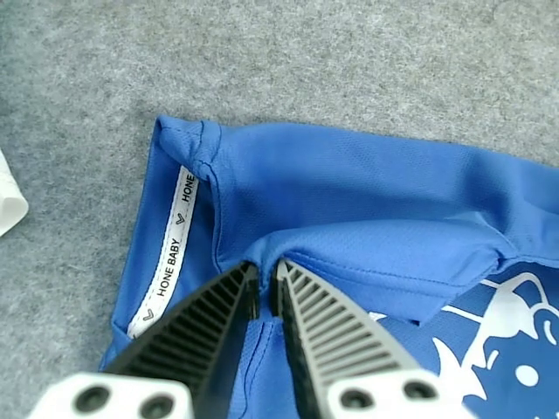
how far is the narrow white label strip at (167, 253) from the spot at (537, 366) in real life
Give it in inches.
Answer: ~7.0 inches.
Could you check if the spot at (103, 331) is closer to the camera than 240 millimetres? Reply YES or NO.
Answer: YES.
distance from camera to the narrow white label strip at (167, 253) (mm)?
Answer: ~166 millimetres.
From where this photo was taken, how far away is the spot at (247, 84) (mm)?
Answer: ~192 millimetres.
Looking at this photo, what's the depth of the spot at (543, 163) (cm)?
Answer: ~22.0 centimetres.
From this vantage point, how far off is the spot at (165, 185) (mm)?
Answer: ~172 millimetres.
